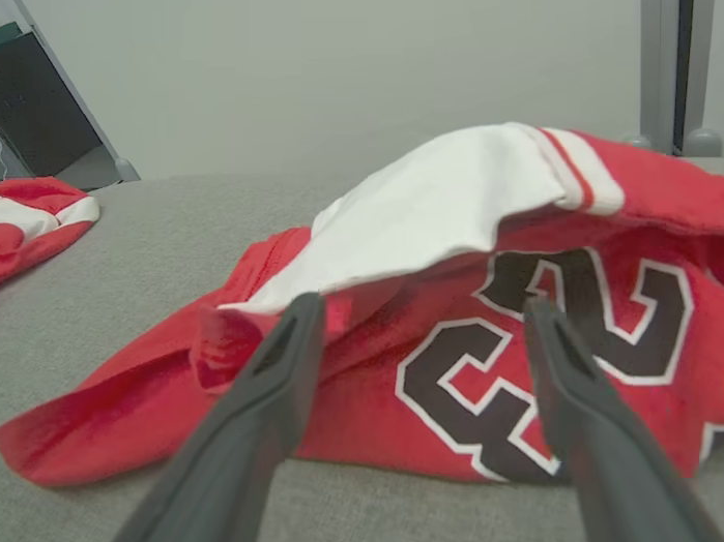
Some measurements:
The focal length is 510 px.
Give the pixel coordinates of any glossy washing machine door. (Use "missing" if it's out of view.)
missing
how far away is the spot at pixel [452, 477] from the camera in this shot
Answer in a sentence.
The estimated depth of the spot at pixel [452, 477] from the camera is 6.0 inches.
Point to any numbers, then give the depth in inches. (Use "missing" if it's out of view.)
[589, 295], 6.4 inches
Is the spot at pixel [38, 70] at less than 160 inches from the camera? Reply YES or NO.
YES
